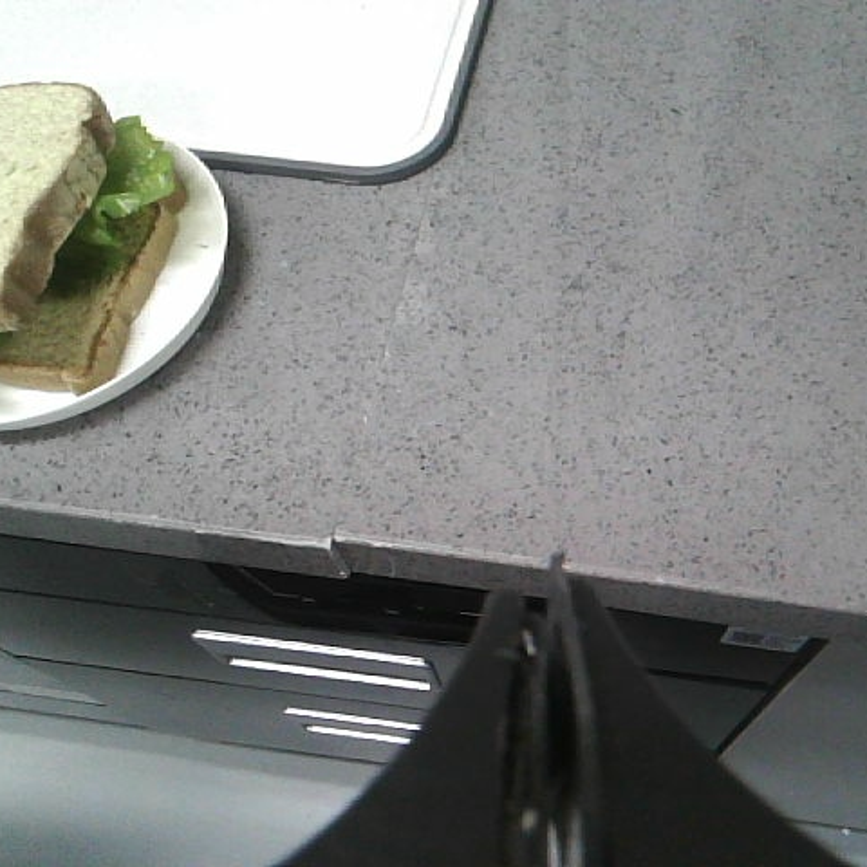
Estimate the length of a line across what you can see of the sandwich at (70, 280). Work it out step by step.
True size ≈ 14.3 cm
Opposite edges: (70, 83), (70, 389)
Size in the image = 389 − 83 = 306 px
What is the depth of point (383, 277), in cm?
43.7
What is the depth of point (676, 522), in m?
0.369
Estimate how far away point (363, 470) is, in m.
0.384
